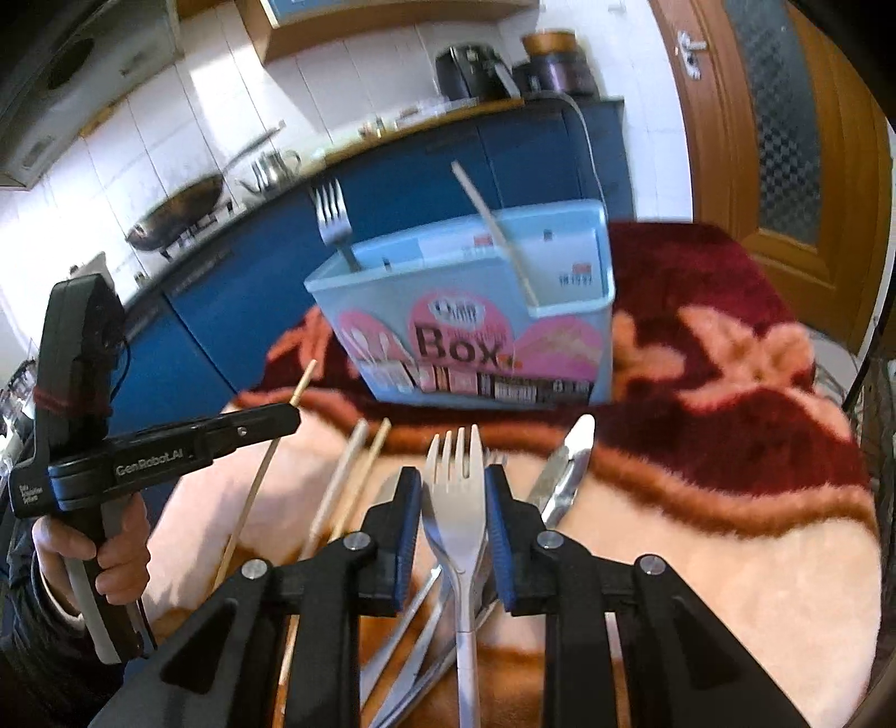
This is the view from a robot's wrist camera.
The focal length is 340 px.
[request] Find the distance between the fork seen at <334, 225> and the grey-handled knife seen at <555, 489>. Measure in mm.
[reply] Straight line: 237 mm.
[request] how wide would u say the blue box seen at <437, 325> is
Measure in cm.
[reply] Around 12.8 cm across.
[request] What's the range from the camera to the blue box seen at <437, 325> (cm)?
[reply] About 19.3 cm.
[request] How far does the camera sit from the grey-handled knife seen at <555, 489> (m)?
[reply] I'd say 0.165 m.
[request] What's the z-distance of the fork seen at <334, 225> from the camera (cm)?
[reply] 23.3 cm from the camera.
